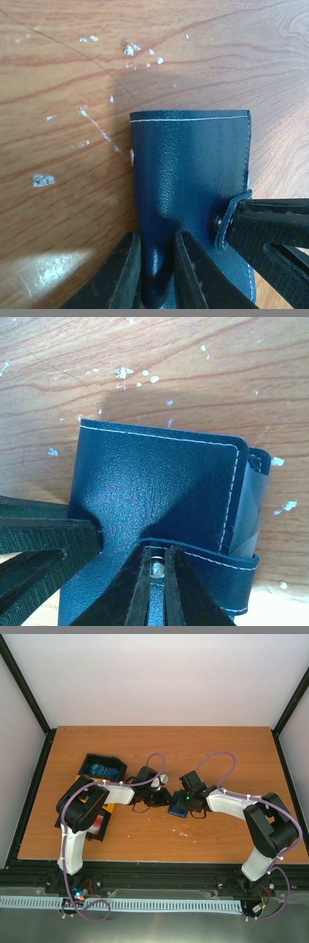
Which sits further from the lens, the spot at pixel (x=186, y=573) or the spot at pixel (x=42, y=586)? The spot at pixel (x=42, y=586).
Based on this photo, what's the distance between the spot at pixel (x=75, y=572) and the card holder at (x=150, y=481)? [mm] 50 millimeters.
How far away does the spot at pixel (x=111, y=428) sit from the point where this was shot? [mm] 103 millimeters.
